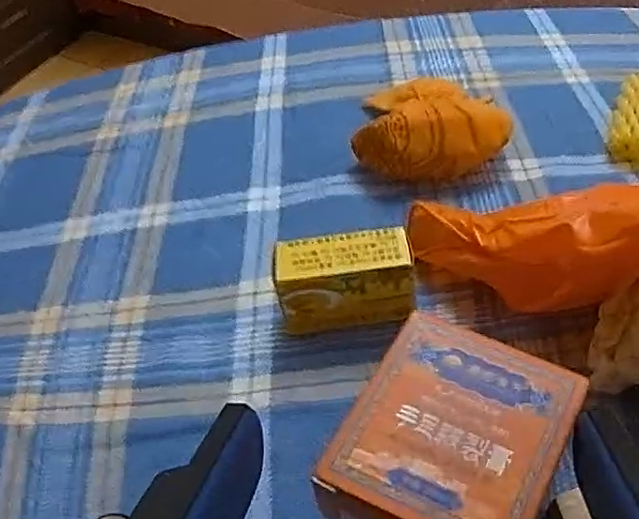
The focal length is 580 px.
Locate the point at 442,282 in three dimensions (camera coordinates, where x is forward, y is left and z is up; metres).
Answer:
(0.189, -0.041, -0.007)

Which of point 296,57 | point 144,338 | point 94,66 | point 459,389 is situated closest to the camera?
point 459,389

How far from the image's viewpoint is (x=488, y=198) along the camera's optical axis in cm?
21.1

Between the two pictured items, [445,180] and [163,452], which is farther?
[445,180]

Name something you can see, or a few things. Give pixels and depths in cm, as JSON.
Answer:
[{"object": "blue checked tablecloth", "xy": [103, 302], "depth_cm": 20.7}, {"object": "orange box", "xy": [456, 457], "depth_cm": 10.7}, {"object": "orange plastic bag", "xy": [611, 232], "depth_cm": 12.7}, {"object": "small yellow box", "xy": [343, 279], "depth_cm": 16.6}, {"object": "orange cloth", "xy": [432, 133], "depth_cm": 20.7}]

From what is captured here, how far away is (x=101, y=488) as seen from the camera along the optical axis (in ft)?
0.525

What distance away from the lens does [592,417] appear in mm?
99

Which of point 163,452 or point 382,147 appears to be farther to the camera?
point 382,147

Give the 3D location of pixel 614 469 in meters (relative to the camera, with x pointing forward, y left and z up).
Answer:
(0.085, -0.049, -0.036)

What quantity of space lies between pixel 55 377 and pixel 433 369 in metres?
0.139

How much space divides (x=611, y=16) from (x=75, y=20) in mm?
1692

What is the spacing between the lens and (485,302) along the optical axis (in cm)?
18.1

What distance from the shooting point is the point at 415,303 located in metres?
0.176

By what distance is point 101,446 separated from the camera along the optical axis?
0.170 m

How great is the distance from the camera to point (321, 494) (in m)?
0.114

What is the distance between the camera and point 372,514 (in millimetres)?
107

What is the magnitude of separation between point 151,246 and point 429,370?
138 mm
